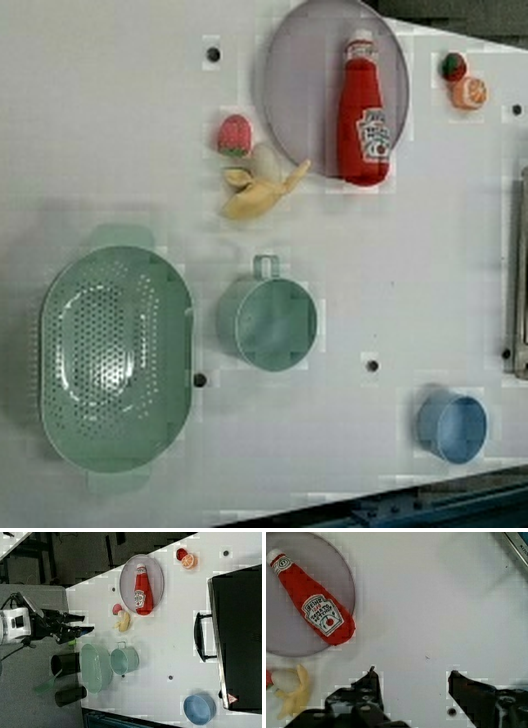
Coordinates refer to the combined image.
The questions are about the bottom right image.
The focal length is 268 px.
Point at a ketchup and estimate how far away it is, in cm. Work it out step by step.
Pixel: (309, 604)
Endpoints: (267, 557), (348, 638)
Size in the image = √((348 - 267)² + (638 - 557)²) = 115 px
Physical size ≈ 22.1 cm
Distance = focal length · physical size / size in the image = 268 · 22.1 / 115 = 51.5 cm
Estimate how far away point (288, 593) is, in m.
0.501
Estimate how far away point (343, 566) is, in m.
0.540
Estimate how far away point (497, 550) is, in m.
0.555
